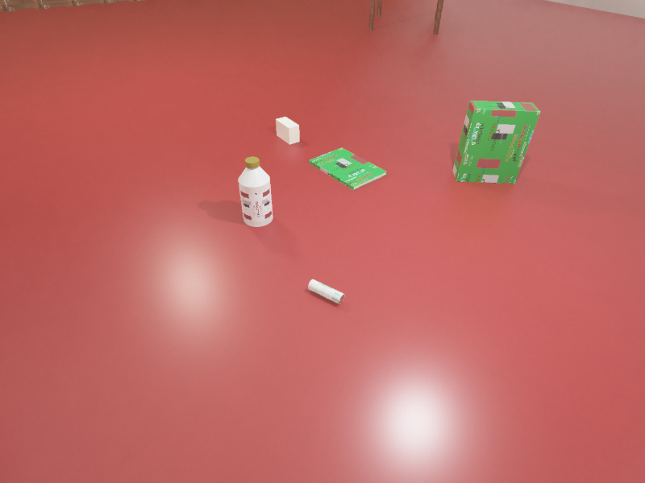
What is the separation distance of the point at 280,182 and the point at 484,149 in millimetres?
536

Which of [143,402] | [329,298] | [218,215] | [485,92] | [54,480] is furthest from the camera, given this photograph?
[485,92]

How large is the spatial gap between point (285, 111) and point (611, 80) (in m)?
1.45

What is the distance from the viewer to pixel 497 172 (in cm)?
109.7

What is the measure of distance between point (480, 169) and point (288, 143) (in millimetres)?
573

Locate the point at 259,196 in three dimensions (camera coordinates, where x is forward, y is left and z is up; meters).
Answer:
(0.902, 0.139, 0.100)

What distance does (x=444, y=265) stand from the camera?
2.820 ft

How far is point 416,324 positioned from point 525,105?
2.142ft

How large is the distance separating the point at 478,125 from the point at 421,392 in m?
0.69

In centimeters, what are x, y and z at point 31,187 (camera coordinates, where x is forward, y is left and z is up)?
(107.3, 75.8, 14.2)

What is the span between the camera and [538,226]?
96.8cm

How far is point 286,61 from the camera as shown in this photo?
6.406 ft

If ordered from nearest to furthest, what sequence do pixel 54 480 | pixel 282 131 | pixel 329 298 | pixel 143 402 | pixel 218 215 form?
pixel 54 480
pixel 143 402
pixel 329 298
pixel 218 215
pixel 282 131

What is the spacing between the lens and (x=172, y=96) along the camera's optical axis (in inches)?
62.46

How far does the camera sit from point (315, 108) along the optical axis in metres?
1.51

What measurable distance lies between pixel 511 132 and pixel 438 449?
2.580ft

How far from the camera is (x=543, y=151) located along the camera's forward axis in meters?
1.26

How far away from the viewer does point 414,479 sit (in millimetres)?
538

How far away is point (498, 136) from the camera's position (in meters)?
1.03

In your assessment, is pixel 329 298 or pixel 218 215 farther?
pixel 218 215

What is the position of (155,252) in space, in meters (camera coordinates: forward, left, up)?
(0.880, 0.358, -0.023)

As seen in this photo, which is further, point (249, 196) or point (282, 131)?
point (282, 131)
